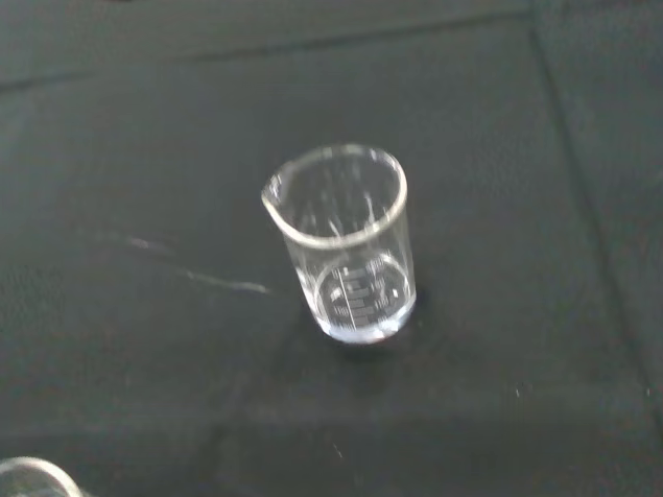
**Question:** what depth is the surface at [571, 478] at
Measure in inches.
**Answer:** 11.9 inches

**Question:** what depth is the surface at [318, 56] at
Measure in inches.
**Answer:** 21.6 inches

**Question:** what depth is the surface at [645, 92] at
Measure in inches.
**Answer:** 17.9 inches

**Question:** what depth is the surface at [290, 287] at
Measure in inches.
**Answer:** 15.8 inches

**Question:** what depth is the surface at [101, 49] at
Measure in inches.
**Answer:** 24.3 inches

